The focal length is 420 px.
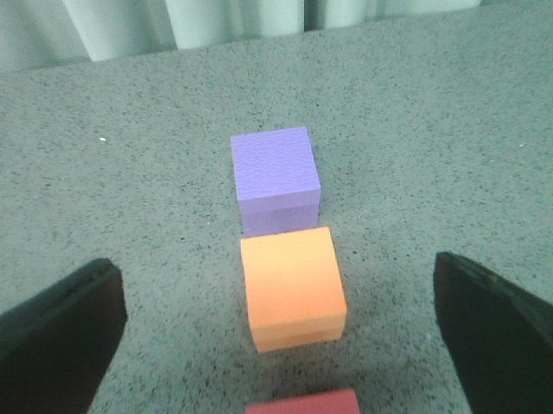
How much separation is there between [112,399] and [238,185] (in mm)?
166

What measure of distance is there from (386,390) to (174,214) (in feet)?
0.689

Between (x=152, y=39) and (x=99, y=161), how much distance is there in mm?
183

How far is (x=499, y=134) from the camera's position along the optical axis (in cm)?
39.5

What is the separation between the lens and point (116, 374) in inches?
11.54

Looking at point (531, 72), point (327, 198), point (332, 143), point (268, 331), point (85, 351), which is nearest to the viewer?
point (85, 351)

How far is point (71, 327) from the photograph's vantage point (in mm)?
75

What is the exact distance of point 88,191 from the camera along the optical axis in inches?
14.85

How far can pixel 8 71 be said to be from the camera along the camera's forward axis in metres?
0.476

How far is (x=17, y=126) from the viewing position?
0.423 metres

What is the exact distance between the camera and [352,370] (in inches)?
11.34

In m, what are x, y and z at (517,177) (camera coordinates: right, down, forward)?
(0.207, -0.009, 0.369)

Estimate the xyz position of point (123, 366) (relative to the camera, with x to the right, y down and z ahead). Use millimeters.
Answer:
(-106, 124, 296)

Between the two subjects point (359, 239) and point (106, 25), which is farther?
point (106, 25)

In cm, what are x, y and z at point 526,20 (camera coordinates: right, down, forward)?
(28.1, -18.9, 48.1)

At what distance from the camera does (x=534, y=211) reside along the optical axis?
350 millimetres

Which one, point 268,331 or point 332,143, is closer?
point 268,331

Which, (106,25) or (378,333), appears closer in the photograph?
(378,333)

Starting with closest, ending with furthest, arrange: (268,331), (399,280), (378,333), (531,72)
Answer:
1. (268,331)
2. (378,333)
3. (399,280)
4. (531,72)

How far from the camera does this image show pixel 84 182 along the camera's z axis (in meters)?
0.383

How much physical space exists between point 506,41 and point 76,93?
1.517 feet

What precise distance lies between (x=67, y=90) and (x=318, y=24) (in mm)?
288

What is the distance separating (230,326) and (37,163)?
0.793ft
